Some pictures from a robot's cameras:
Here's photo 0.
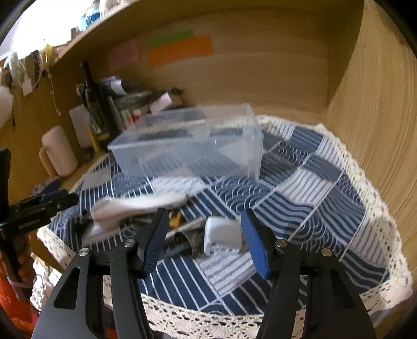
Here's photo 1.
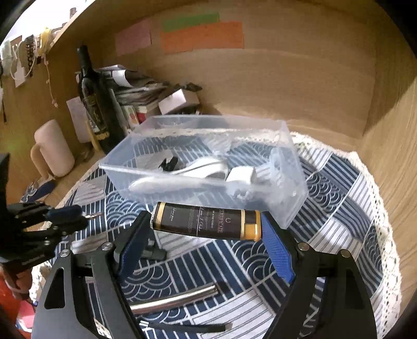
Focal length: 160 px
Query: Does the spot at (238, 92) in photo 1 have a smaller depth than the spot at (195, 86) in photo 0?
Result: yes
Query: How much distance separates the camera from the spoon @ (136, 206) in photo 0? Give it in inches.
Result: around 7.8 inches
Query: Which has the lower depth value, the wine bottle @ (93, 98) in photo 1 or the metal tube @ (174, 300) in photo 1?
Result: the metal tube
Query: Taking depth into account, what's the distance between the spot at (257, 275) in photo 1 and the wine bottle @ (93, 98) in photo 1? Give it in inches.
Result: around 16.6 inches
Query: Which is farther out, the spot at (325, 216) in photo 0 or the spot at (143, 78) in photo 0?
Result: the spot at (143, 78) in photo 0
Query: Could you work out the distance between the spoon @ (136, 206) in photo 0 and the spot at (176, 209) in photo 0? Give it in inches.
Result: around 2.2 inches
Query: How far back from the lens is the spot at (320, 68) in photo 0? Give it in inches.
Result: around 10.6 inches
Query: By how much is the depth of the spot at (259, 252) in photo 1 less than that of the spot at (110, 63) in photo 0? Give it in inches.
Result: 9.6 inches
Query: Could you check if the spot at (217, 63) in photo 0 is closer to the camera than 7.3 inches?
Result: no
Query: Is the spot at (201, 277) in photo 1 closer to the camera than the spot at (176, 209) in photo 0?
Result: yes
